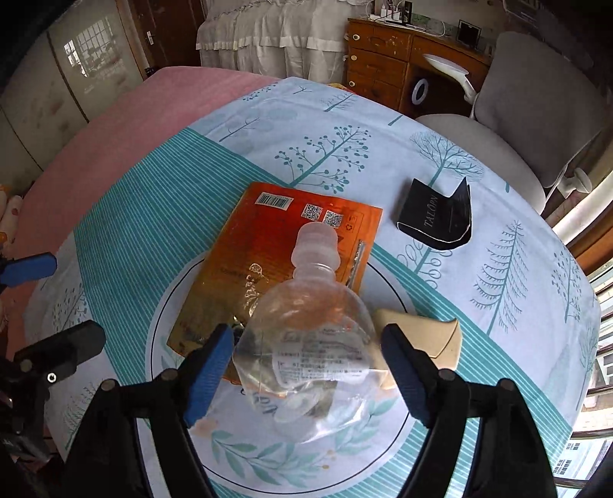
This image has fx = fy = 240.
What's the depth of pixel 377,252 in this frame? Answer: Roughly 17.0 centimeters.
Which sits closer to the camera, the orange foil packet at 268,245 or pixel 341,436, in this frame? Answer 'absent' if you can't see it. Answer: Pixel 341,436 is closer.
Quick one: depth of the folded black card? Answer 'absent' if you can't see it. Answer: 17.1 centimeters from the camera.
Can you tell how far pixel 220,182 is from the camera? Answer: It's 21.0 centimeters away.
